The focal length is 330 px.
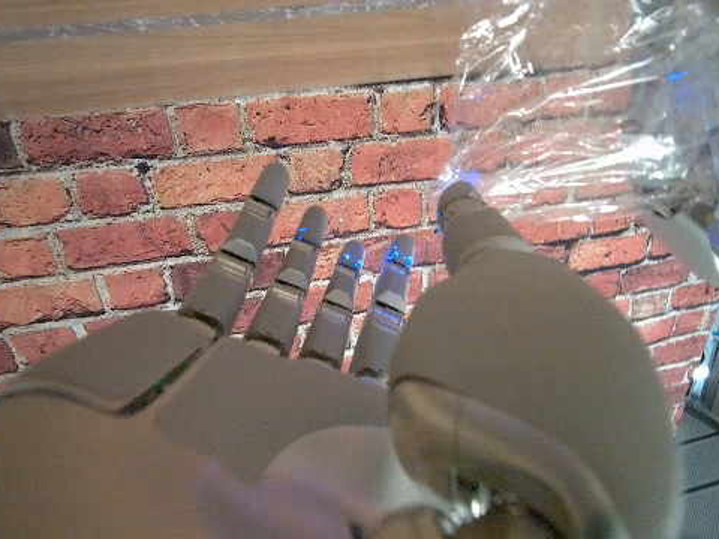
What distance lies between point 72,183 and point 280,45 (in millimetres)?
374

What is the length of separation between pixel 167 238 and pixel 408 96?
1.384 feet

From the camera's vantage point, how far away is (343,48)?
1.094ft

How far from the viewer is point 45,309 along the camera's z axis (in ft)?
1.600

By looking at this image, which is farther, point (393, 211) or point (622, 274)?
point (622, 274)

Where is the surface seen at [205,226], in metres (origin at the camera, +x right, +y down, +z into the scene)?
(-0.239, -0.061, 0.509)

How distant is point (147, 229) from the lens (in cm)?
49.1

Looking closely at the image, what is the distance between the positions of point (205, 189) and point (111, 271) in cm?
18.9

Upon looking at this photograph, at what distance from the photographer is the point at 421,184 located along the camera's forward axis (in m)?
0.565

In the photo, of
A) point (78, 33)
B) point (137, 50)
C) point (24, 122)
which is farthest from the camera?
point (24, 122)

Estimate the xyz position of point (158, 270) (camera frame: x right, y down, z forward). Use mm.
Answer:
(-317, 2, 510)

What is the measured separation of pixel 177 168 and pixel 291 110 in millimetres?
184

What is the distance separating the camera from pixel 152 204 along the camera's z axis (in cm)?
48.6

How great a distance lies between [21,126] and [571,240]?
35.25 inches

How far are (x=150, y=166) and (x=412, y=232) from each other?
41.7 centimetres

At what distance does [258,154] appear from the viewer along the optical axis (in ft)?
1.634

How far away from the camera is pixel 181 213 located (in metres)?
0.497

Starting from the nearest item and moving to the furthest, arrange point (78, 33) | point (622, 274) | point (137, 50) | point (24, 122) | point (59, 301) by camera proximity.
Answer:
point (78, 33) → point (137, 50) → point (24, 122) → point (59, 301) → point (622, 274)

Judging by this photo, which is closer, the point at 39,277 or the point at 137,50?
the point at 137,50

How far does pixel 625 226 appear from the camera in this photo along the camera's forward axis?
684 mm

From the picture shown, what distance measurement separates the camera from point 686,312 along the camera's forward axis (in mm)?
805

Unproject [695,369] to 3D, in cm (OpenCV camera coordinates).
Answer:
(85.3, 23.6, 87.7)

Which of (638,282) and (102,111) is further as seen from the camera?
(638,282)
